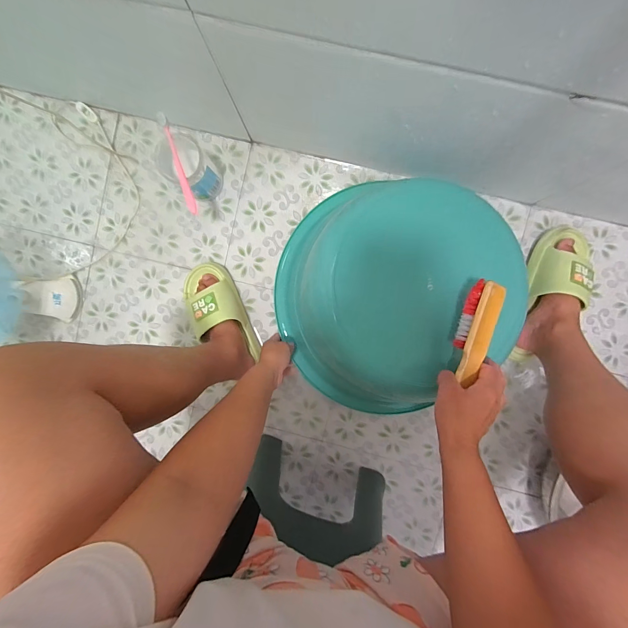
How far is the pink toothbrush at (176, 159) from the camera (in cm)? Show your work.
Edge pixels: (158, 113), (195, 215)
Actual size across the view ≈ 18.9 cm
Apparent size = √((195 − 158)² + (215 − 113)²) = 109 px
Focal length ≈ 310 px
Distance = focal length × actual size ÷ apparent size = 310 × 18.9 ÷ 109 = 53.8 cm
